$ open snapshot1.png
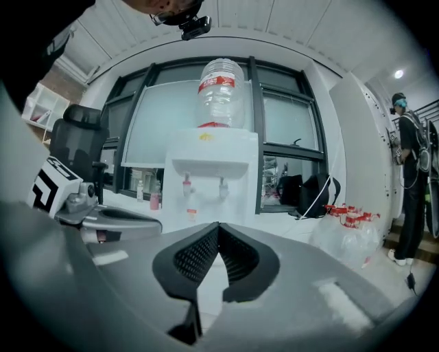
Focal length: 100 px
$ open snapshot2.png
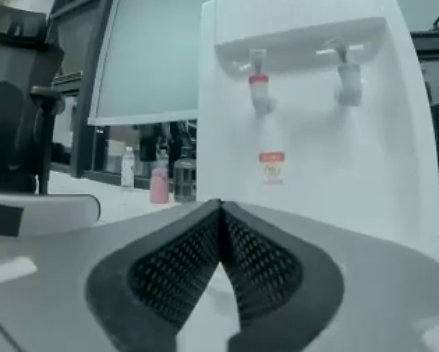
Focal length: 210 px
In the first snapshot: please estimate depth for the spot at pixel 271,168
107.8 cm.
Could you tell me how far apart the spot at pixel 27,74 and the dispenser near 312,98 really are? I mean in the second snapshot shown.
103.4 cm.
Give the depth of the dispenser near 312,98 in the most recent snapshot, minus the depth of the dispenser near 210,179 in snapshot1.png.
-8.3 cm.
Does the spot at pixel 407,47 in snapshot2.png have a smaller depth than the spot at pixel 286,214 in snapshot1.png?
Yes.
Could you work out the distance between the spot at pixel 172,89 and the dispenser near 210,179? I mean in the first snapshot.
151.1 cm.
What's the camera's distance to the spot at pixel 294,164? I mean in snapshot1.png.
111.6 cm.
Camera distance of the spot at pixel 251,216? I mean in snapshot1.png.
27.7 cm.
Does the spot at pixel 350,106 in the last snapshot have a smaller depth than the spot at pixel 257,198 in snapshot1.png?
Yes.
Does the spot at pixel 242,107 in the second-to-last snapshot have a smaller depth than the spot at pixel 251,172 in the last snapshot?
No.
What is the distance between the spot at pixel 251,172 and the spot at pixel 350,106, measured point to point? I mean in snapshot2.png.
15.6 cm.
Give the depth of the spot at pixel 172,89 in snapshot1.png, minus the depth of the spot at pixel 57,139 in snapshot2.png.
-36.3 cm.
